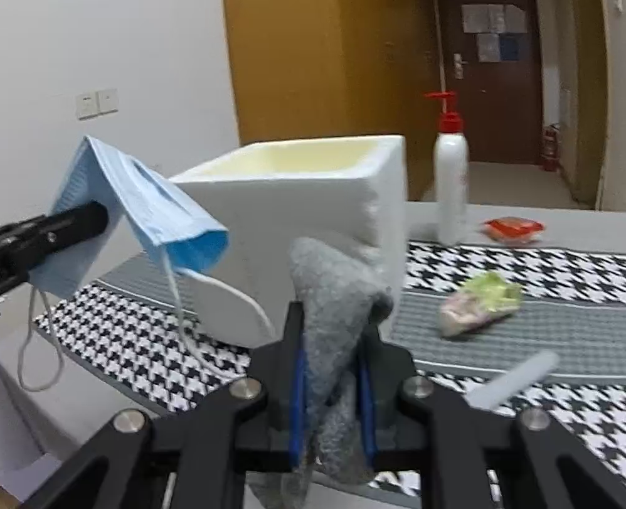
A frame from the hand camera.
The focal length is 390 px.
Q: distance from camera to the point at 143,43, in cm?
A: 117.7 centimeters
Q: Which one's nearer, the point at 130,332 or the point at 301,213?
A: the point at 301,213
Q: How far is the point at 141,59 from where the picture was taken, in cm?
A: 119.2 centimeters
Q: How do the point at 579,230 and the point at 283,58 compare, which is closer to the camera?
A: the point at 579,230
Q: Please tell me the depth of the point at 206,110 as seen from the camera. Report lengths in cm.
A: 154.9 centimeters
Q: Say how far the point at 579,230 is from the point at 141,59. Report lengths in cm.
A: 143.9 centimeters
